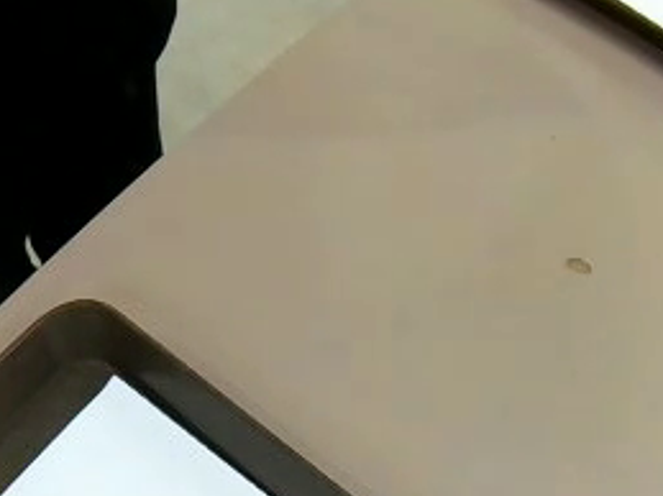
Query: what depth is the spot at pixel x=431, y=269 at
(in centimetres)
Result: Looks like 53.6 centimetres.
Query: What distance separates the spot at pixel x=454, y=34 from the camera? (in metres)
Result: That's 0.642 metres.
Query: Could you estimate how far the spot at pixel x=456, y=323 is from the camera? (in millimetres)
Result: 520 millimetres, roughly.
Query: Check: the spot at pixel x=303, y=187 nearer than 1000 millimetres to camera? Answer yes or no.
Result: Yes.
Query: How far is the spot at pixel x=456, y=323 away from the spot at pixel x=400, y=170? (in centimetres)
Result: About 10.9 centimetres.
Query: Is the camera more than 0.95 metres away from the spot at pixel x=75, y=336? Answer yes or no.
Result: No.
